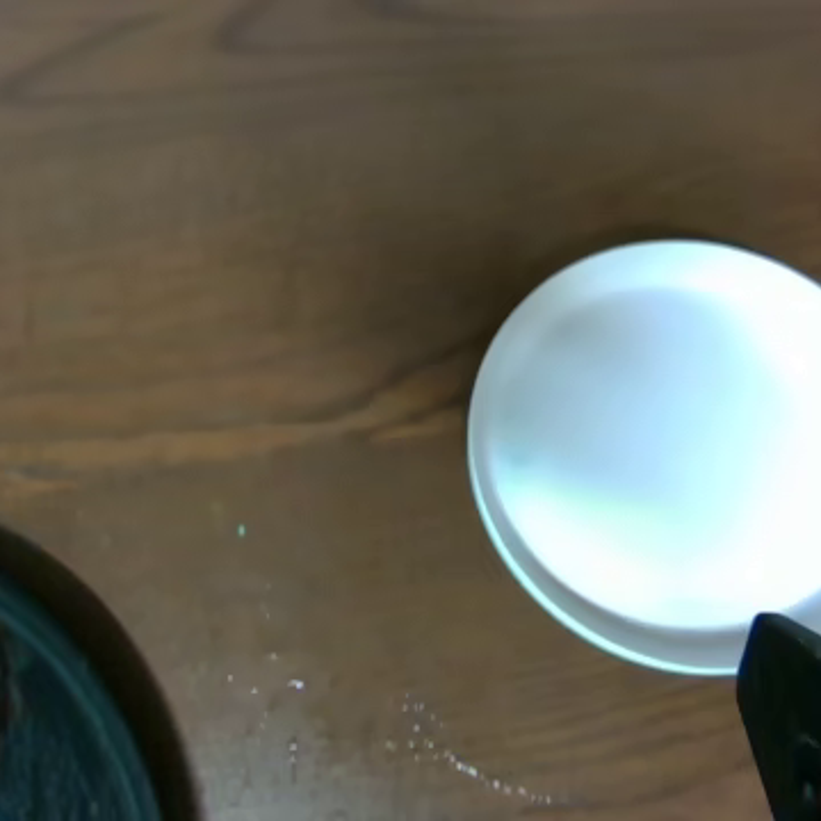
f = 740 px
the plates at x=689, y=434 separation from fingertips (millimeters): 286
